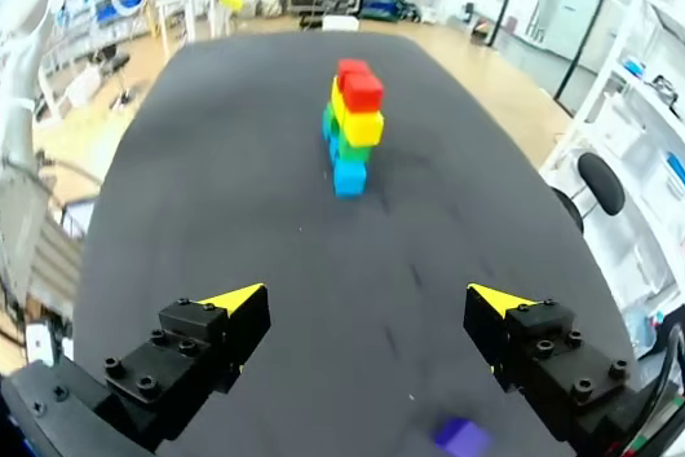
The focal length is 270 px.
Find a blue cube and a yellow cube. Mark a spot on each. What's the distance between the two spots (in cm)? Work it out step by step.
Blue cube: at (349, 172), depth ≈ 28.8 cm
Yellow cube: at (363, 127), depth ≈ 25.7 cm
Offset across the image ≈ 4.4 cm
Depth offset = 28.8 − 25.7 = 3.1 cm
Total distance = √(offset across the image² + depth offset²) = √(4.4² + 3.1²) = 5.4 cm
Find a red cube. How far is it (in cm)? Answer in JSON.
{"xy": [363, 88], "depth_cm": 23.6}
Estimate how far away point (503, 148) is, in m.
0.439
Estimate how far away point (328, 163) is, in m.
0.333
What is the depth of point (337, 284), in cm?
23.7
